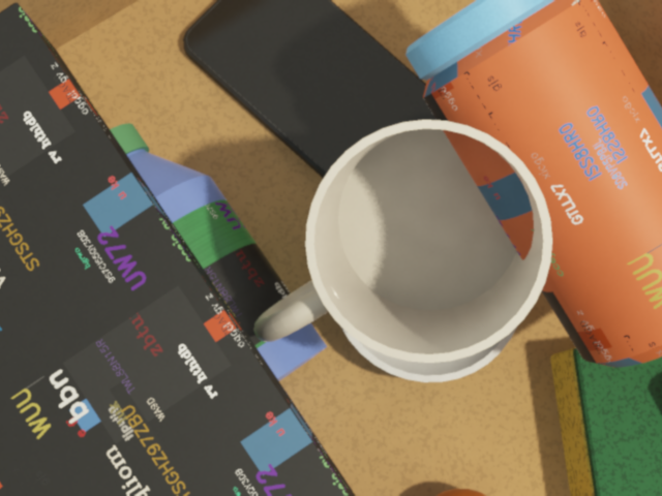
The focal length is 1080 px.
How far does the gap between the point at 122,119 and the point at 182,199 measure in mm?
86

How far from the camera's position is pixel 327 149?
0.519m

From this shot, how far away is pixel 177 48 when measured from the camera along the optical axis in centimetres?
52.8

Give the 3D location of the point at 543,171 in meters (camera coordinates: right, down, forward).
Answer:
(0.078, -0.028, 0.397)

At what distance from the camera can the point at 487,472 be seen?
50.6 cm

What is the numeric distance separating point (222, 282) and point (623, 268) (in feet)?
0.524

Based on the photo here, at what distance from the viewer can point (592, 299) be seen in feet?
1.337

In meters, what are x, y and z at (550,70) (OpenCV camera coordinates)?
(0.079, -0.064, 0.389)

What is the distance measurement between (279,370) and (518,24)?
0.546 ft

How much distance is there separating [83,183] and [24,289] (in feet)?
0.135

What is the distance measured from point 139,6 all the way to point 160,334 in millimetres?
230

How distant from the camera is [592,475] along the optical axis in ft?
1.562

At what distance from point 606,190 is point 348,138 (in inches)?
6.30

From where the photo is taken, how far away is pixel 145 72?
52.4 cm

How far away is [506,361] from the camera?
51.7 centimetres

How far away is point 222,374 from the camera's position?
1.175ft

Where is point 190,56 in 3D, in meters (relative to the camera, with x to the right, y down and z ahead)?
(-0.068, -0.093, 0.521)

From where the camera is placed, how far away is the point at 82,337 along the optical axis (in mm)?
358
